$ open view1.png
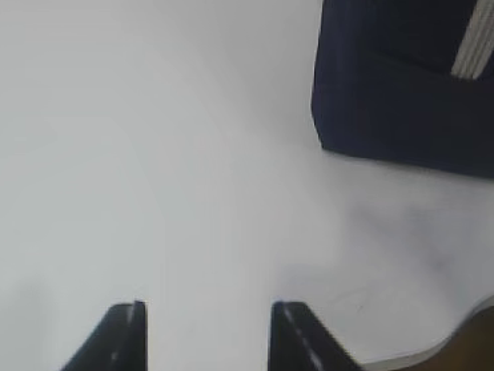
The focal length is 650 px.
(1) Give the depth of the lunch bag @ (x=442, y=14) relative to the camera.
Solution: around 31.6 cm
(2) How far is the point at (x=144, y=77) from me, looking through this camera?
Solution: around 47.9 cm
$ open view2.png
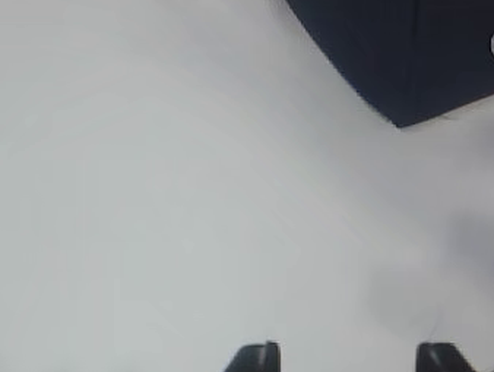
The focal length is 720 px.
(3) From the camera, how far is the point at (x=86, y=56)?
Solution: around 52.3 cm
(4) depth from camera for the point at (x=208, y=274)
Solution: around 39.2 cm
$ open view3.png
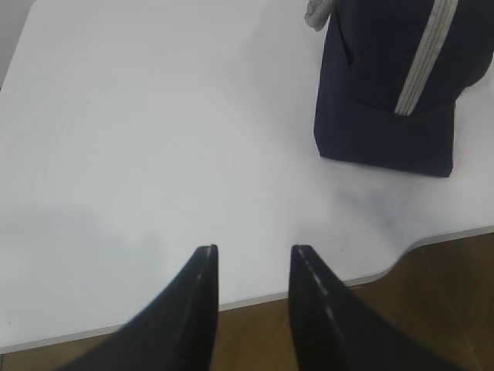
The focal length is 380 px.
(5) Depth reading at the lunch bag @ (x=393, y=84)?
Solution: around 31.2 cm
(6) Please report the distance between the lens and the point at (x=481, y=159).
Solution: around 41.4 cm
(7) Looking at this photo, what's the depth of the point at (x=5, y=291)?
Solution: around 36.1 cm
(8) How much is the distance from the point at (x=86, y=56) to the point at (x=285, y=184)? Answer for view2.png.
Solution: around 18.8 cm
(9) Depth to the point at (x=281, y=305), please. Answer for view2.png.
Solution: around 37.3 cm
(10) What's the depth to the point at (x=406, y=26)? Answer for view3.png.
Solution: around 27.7 cm
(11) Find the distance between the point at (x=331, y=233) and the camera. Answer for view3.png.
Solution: around 37.4 cm
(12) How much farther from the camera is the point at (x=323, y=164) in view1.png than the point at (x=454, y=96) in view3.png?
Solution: 10.4 cm
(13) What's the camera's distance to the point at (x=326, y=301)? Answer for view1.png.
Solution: around 37.3 cm
